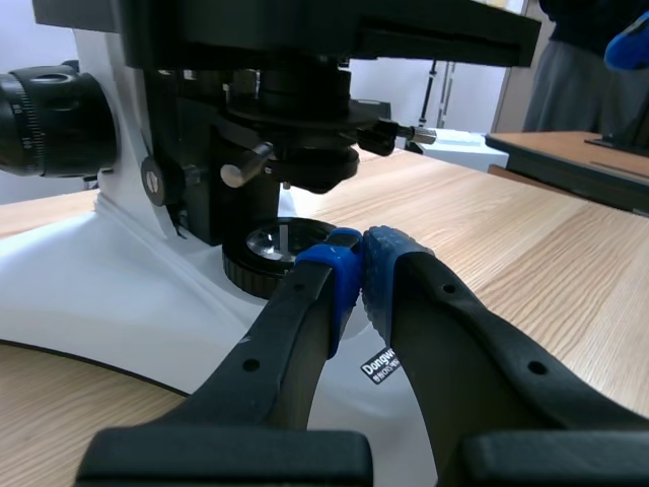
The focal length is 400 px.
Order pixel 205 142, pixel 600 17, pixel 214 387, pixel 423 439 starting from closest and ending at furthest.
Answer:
pixel 214 387
pixel 423 439
pixel 205 142
pixel 600 17

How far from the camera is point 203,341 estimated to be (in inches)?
6.76

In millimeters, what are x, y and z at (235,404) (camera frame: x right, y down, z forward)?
(-14, 24, 61)

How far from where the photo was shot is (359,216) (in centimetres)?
44.7

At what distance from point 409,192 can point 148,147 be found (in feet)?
1.28

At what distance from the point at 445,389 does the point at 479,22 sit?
104 millimetres

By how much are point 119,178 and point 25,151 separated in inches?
1.84

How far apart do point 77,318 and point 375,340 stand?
0.476 ft

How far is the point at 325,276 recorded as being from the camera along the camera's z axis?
9.7 centimetres

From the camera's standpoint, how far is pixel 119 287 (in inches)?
7.73

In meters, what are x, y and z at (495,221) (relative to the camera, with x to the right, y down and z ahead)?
(0.197, -0.034, 0.468)

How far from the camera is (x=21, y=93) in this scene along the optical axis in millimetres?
179

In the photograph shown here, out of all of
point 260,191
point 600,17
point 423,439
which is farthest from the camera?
point 600,17

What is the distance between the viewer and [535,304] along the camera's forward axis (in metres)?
0.32

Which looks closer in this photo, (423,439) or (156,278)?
(423,439)

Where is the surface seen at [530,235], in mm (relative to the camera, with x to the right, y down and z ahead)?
(225, -17, 440)

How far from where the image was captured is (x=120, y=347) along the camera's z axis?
19.3 centimetres

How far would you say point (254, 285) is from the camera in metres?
0.17

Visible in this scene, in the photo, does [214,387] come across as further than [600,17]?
No

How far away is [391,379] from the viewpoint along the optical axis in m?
0.16

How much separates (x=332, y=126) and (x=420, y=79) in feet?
9.59

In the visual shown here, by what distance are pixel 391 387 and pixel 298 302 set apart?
0.283 ft

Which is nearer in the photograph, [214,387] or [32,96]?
[214,387]
